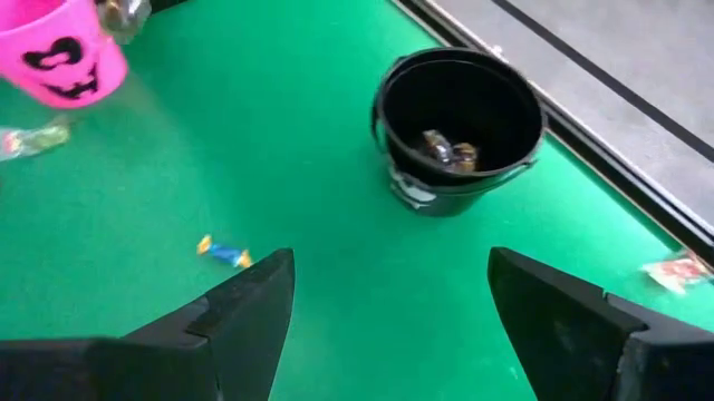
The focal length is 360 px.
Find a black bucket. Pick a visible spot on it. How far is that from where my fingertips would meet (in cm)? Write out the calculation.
Where the fingertips would meet: pixel (399, 262), depth: about 10.9 cm
Black bucket: pixel (460, 111), depth: about 39.8 cm
Ahead = object depth - fingertip depth = 39.8 - 10.9 = 28.9 cm
Right of the fingertips: about 9.5 cm
Down from the fingertips: about -11.6 cm
Distance = sqrt(ahead^2 + right^2 + down^2) = sqrt(28.9^2 + 9.5^2 + (-11.6)^2) = 32.6 cm
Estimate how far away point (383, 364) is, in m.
0.327
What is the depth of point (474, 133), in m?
0.401
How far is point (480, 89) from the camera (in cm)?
36.5
